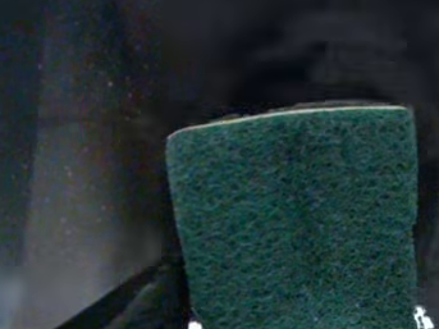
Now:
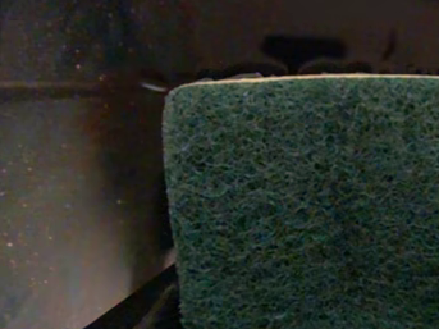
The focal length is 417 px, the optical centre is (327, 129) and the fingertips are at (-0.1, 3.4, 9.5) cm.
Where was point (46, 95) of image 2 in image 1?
[76, 121]
